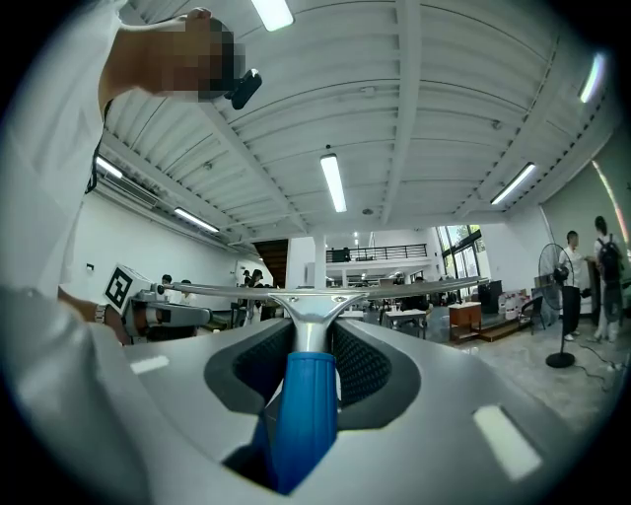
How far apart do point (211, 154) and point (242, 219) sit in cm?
200.5

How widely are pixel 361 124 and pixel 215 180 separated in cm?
236.4

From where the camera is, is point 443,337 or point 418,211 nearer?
point 443,337

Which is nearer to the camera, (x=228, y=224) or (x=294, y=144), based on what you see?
(x=294, y=144)

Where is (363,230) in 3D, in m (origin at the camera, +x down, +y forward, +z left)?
(-0.426, 3.382, -1.107)

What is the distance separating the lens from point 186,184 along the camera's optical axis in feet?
7.024

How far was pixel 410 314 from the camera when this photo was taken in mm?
2362

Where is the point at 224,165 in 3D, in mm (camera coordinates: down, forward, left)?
(-1248, 1855, 1373)

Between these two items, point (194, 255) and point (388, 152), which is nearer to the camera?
point (388, 152)

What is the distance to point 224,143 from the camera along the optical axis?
1.377m

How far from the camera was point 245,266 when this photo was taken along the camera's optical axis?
16.977 feet

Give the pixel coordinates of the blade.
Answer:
[316,291]

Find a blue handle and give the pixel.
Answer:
[304, 415]

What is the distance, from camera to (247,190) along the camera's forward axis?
2.482m

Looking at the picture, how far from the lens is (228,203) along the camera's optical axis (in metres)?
2.825

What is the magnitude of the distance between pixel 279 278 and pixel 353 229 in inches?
107.14

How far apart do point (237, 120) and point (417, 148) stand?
2.226 m

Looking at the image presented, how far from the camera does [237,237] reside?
4.243 m

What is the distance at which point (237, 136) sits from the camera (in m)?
1.432
